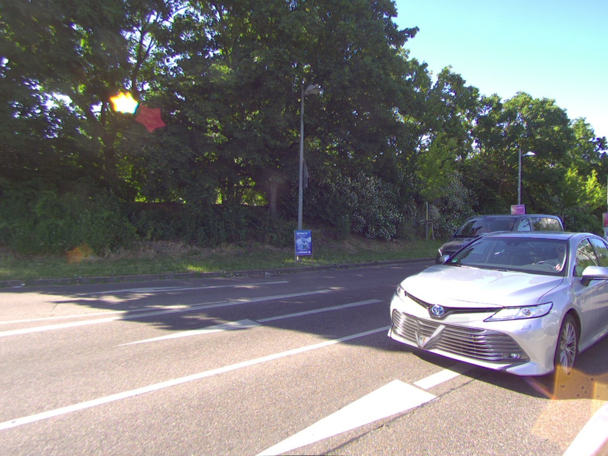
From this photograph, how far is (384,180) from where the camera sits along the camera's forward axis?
2525cm

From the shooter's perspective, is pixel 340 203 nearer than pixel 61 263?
No

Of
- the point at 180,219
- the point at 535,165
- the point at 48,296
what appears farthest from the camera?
the point at 535,165

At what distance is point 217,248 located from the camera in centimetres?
1431

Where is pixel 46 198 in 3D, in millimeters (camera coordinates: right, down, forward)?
(-8488, -949, 12534)

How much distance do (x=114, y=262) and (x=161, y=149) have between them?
11.9 ft

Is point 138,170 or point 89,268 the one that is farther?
point 138,170

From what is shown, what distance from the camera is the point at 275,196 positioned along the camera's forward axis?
16704mm

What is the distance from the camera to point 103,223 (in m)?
12.5

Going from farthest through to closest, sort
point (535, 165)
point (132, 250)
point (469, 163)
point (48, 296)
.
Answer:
point (535, 165)
point (469, 163)
point (132, 250)
point (48, 296)

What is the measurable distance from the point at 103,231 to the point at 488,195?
1246 inches

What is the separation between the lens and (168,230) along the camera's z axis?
1402 centimetres

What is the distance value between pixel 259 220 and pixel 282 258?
2.79m

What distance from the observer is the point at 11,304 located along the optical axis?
700cm

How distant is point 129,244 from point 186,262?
2.44 meters

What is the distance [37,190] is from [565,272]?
50.2ft

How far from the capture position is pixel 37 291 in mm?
8305

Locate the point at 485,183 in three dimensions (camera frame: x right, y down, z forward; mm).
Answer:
(14576, -3419, 30018)

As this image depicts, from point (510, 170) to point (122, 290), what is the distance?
114 ft

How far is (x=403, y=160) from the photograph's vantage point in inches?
1008

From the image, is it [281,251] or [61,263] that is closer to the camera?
[61,263]

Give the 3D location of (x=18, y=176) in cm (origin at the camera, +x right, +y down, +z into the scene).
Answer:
(-1177, -205, 1566)

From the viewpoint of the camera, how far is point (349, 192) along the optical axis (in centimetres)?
2043
